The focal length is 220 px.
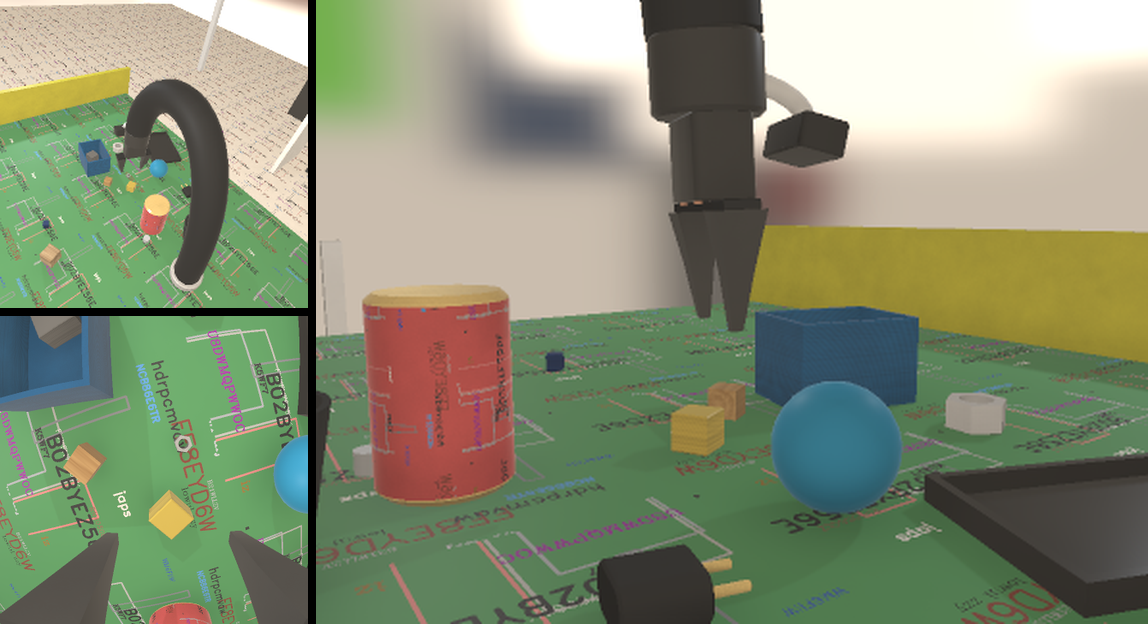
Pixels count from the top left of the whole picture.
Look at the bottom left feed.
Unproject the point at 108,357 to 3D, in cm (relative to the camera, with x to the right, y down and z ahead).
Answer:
(-3.7, -9.0, 16.2)

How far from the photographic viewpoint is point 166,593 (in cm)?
22.1

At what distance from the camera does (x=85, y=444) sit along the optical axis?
176mm

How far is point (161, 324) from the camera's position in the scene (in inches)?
6.45

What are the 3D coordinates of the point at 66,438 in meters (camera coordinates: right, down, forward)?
(-0.076, -0.027, 0.185)

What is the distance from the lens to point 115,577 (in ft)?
0.708

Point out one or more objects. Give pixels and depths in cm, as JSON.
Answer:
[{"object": "cube", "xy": [170, 515], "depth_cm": 17.2}, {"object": "bin", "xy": [40, 365], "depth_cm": 16.8}, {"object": "nut", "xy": [186, 447], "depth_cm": 18.1}]

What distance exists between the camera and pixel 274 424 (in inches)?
7.16

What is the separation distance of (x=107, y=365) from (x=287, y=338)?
17.0 cm

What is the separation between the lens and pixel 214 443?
0.186 metres

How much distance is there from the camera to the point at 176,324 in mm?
164

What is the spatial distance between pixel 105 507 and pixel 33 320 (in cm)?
17.1

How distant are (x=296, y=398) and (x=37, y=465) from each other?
0.252 meters

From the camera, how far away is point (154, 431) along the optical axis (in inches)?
7.24

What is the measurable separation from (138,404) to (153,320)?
0.251 feet
